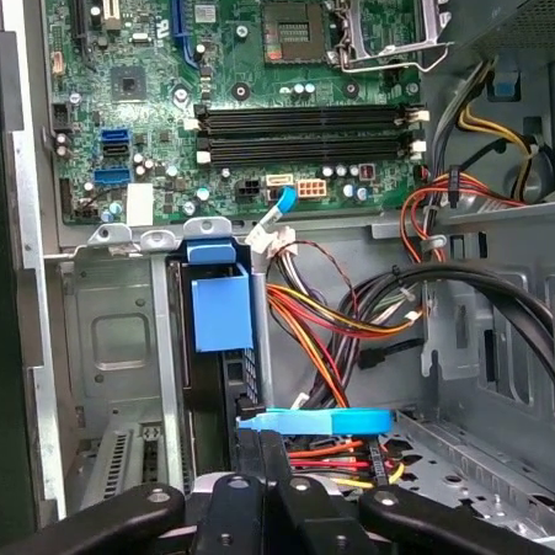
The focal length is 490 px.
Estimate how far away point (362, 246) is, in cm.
34.3
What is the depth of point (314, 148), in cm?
32.1
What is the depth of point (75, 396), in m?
0.323
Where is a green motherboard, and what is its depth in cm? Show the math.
Position in the image: (201, 99)
Opposite edges: (52, 95), (419, 90)
Size in the image = sqrt((419 - 52)**2 + (95 - 90)**2) = 367 px
Actual size ~ 24.4 cm
Depth = focal length * actual size / size in the image = 490 * 24.4 / 367 = 32.6 cm
